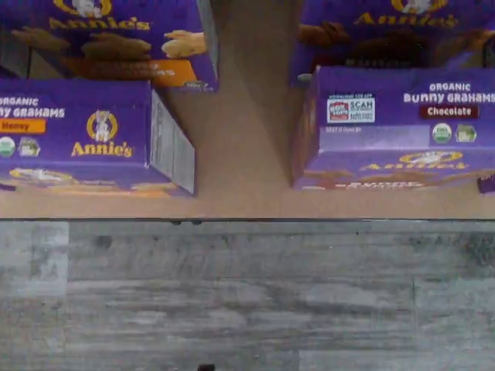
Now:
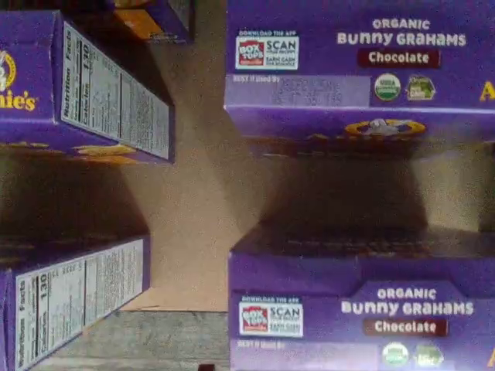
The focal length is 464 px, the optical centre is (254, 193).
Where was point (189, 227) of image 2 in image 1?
[231, 146]
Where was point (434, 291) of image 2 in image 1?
[469, 87]
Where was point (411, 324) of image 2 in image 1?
[453, 111]
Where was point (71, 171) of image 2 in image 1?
hidden
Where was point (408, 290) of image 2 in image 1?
[451, 86]
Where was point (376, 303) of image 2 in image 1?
[428, 96]
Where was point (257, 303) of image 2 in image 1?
[340, 101]
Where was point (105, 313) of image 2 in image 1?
[180, 183]
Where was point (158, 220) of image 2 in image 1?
[204, 140]
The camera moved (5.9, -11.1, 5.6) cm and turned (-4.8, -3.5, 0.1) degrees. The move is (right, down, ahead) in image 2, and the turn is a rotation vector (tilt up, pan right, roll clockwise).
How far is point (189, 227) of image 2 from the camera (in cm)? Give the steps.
Match in image 1: (231, 146)
Lens distortion: small
With the camera's turn undone = (231, 146) rotated by (4.8, 3.5, -0.1) degrees = (259, 106)
Parallax in y = 106 - 227 = -121 px
Pixels from centre = 106 - 193 = -87 px
Depth = (focal length × move down - pixels from centre × move ahead) / parallax = (464 × (-11.1) - (-87) × 5.6) / (-121) = (-5150.4 - (-487.2)) / (-121) = -4663.2 / (-121) = 38.5 cm
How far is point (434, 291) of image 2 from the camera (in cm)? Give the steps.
Match in image 1: (469, 87)
Lens distortion: small
With the camera's turn undone = (469, 87) rotated by (4.8, 3.5, -0.1) degrees = (510, 41)
Parallax in y = 41 - 291 = -250 px
Pixels from centre = 41 - 193 = -152 px
Depth = (focal length × move down - pixels from centre × move ahead) / parallax = (464 × (-11.1) - (-152) × 5.6) / (-250) = (-5150.4 - (-851.2)) / (-250) = -4299.2 / (-250) = 17.2 cm
